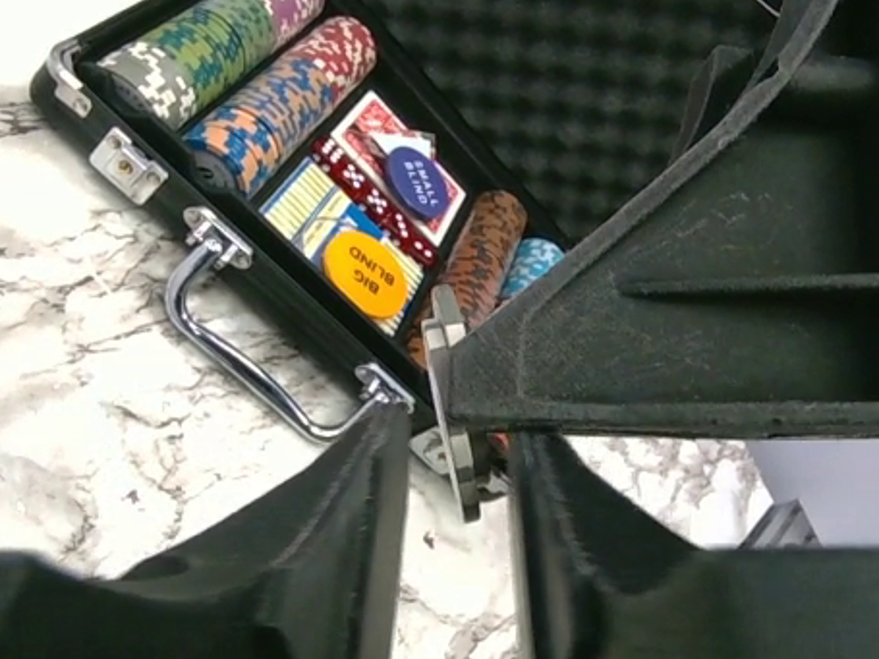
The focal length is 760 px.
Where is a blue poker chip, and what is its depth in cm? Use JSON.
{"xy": [414, 174], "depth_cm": 45.0}
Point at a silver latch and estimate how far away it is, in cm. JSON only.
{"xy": [118, 159], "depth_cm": 31.1}
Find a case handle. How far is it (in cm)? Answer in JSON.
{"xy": [217, 242], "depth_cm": 32.8}
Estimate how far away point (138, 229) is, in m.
0.338
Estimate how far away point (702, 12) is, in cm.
46.7
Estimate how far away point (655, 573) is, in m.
0.070
